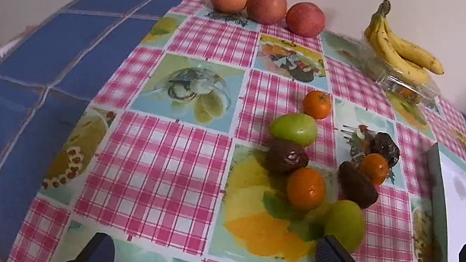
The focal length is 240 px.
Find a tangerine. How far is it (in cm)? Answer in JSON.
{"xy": [373, 165], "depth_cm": 22.2}
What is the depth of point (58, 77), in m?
0.27
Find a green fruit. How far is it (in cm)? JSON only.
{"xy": [297, 127], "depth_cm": 22.5}
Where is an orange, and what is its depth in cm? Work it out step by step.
Location: (306, 184)
Opposite edges: (304, 211), (307, 167)
Apparent size = √((307 - 304)² + (211 - 167)²) = 44 px
Real size ≈ 3.8 cm
Distance = focal length × real size / apparent size = 240 × 3.8 / 44 = 20.7 cm
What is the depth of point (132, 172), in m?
0.21
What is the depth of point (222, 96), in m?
0.28
